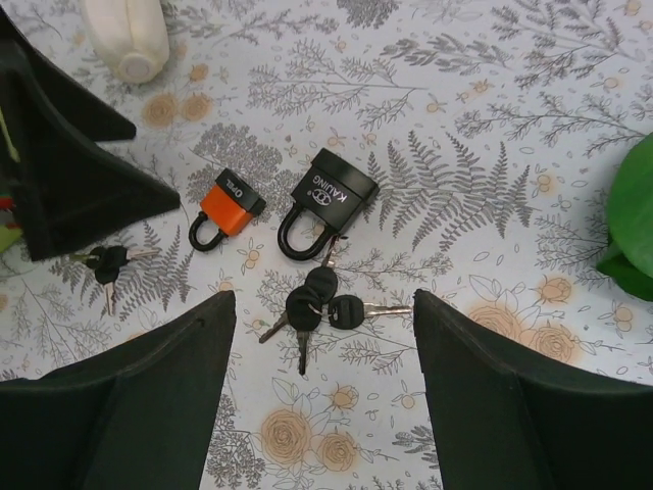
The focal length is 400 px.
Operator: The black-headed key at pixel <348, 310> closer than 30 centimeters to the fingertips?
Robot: Yes.
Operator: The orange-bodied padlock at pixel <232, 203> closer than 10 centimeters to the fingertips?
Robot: No.
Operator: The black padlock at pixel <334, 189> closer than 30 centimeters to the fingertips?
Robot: Yes.
